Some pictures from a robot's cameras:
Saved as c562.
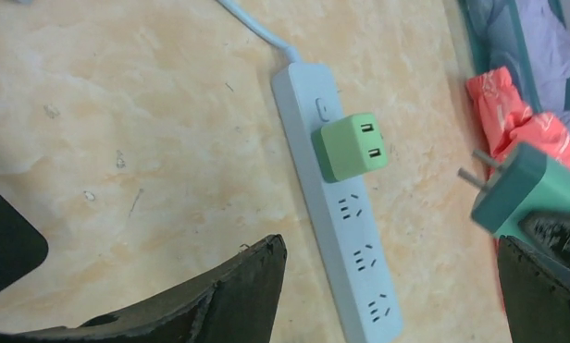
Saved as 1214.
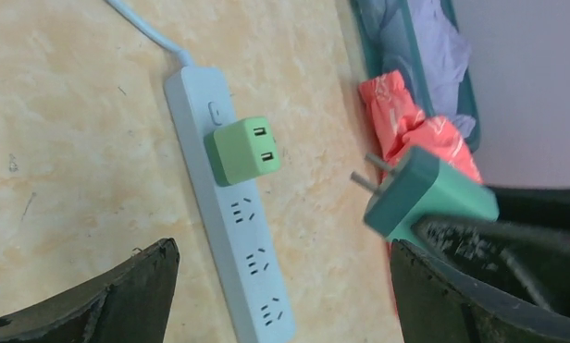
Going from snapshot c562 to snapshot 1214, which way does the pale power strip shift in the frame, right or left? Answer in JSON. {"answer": "left"}
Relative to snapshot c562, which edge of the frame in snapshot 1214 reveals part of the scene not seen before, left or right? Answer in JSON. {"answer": "right"}
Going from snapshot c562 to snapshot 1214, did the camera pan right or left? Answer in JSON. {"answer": "right"}
